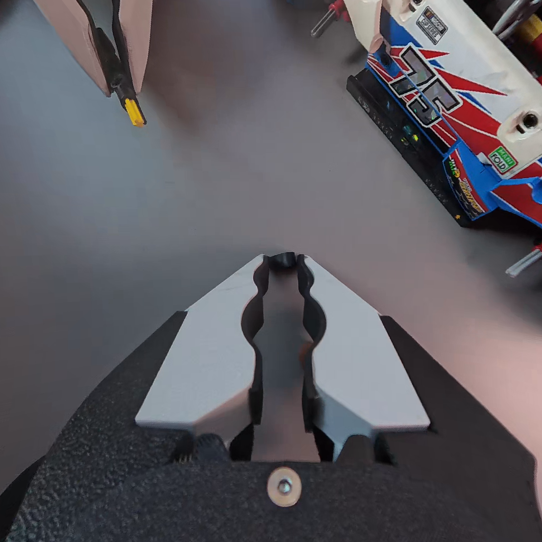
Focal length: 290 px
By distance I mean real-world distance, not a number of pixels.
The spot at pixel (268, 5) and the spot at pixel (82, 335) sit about 22 cm from each other.
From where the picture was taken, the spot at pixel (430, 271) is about 14 cm away.
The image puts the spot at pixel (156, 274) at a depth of 17 cm.
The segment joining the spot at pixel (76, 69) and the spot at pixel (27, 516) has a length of 23 cm.
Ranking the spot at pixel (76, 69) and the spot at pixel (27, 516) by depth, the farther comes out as the spot at pixel (76, 69).
